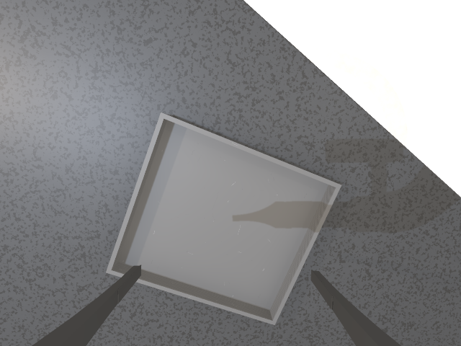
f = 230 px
the point at (x=385, y=264) horizontal side vs hand = right
required lateral move for the point at (x=139, y=307) = left
the point at (x=153, y=328) left/right of gripper = left
three-part gripper move to the tray seen at (x=220, y=221) = 0.3 inches to the left, 0.0 inches up and 5.0 inches forward
the point at (x=153, y=328) forward distance from tips along the approach axis = 5.7 inches
wrist cam up-down from the gripper axis to the point at (x=153, y=328) = 5.6 inches down
